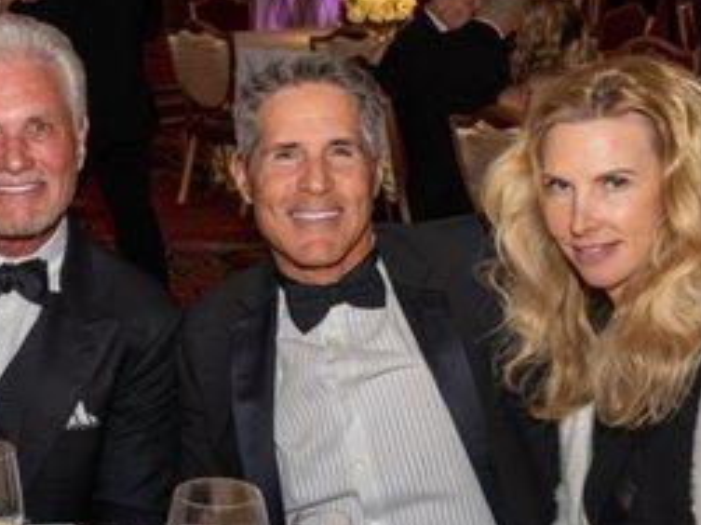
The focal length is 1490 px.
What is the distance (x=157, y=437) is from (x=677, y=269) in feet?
3.21

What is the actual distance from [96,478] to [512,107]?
2878 mm

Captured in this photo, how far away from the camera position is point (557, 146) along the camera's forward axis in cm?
221

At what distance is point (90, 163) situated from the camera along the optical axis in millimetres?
6168

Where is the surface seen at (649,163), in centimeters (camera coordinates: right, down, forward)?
(42, -14, 218)

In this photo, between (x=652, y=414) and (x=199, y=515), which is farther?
(x=652, y=414)

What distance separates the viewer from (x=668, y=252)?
217 centimetres

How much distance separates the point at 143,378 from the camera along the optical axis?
2607mm

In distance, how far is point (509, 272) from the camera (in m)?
2.43

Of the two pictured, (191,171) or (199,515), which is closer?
(199,515)

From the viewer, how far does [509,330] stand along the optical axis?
7.95 feet

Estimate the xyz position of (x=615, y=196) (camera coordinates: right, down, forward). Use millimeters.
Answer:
(371, -91, 2179)

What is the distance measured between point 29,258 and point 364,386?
0.65m

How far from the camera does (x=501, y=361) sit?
2.42 metres

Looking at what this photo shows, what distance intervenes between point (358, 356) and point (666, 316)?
0.59m

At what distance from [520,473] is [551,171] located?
491 millimetres

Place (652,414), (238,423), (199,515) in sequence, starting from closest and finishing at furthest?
(199,515) → (652,414) → (238,423)

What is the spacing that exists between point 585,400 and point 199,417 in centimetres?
69

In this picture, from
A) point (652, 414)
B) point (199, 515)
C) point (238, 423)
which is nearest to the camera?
point (199, 515)

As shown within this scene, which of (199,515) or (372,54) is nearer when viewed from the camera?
(199,515)

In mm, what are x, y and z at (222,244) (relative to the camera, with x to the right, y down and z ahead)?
(-629, -89, 7324)

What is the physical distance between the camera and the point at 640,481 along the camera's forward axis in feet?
6.92

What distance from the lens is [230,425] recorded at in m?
2.51
